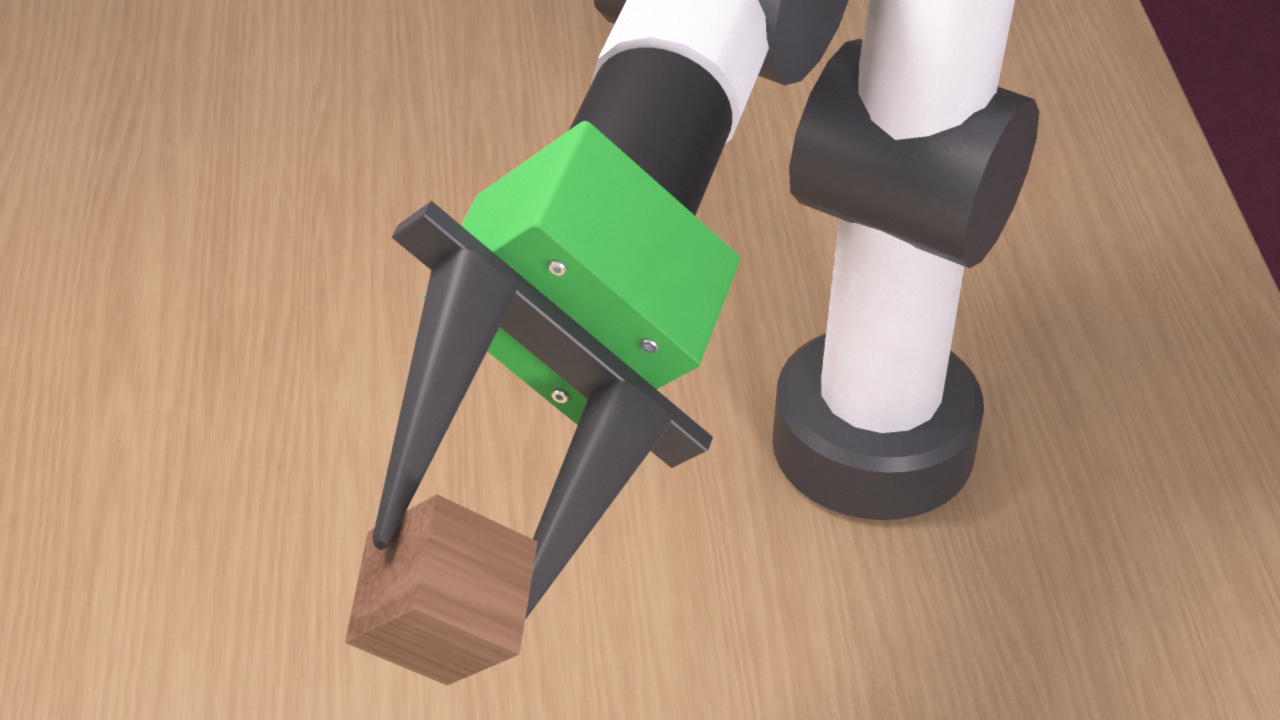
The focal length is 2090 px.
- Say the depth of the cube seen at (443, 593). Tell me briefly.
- In this image, the depth of the cube seen at (443, 593) is roughly 49.6 cm.
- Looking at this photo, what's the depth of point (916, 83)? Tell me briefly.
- Point (916, 83) lies at roughly 68.8 cm from the camera.
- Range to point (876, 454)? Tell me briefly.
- From the lens, point (876, 454) is about 78.8 cm away.
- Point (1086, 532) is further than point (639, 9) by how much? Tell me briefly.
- Depth-wise, point (1086, 532) exceeds point (639, 9) by 17.5 cm.
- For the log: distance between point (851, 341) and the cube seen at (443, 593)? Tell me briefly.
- The Euclidean distance from point (851, 341) to the cube seen at (443, 593) measures 31.1 cm.
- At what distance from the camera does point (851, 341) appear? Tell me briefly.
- The range from the camera to point (851, 341) is 77.3 cm.
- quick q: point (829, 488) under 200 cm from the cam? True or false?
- True.
